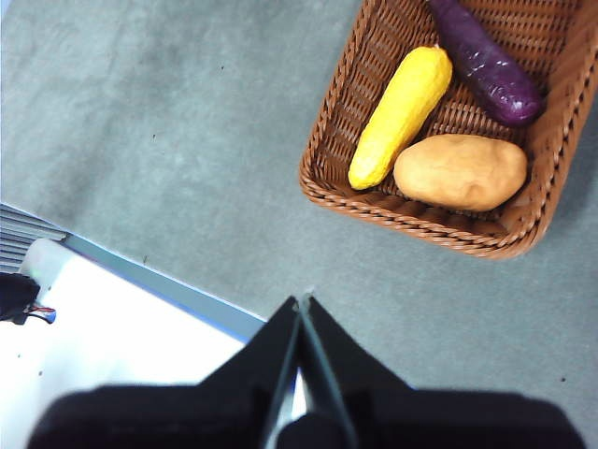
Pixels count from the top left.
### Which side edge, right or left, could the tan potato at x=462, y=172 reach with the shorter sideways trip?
Right.

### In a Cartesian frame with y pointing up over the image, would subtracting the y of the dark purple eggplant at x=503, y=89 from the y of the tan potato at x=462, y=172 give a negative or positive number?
Negative.

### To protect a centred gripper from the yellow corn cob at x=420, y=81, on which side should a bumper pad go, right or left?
Right.

